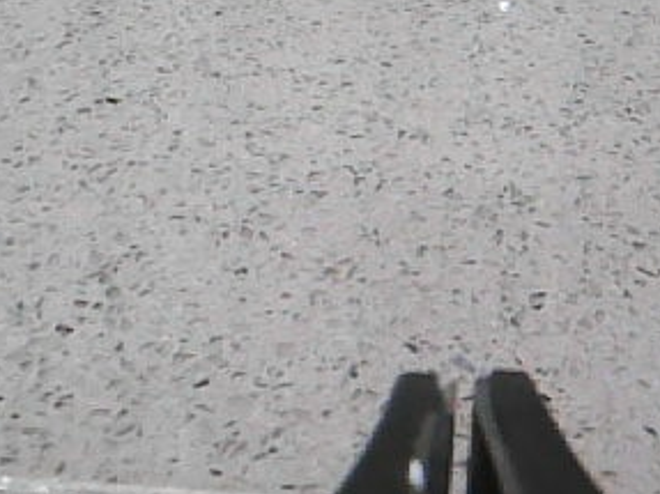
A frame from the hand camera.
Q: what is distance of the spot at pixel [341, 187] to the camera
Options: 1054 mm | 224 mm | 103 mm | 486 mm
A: 224 mm
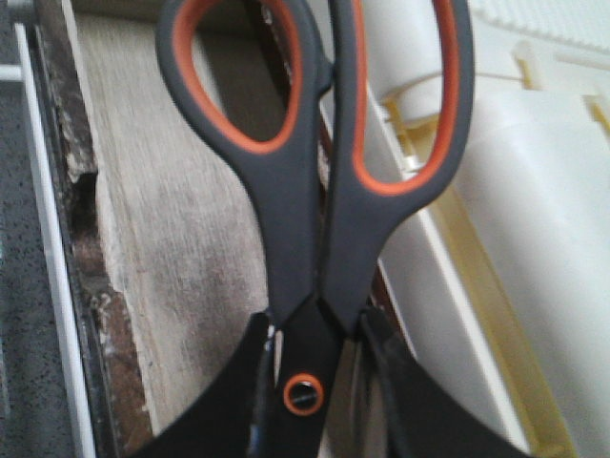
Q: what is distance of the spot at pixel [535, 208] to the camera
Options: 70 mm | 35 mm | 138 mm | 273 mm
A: 138 mm
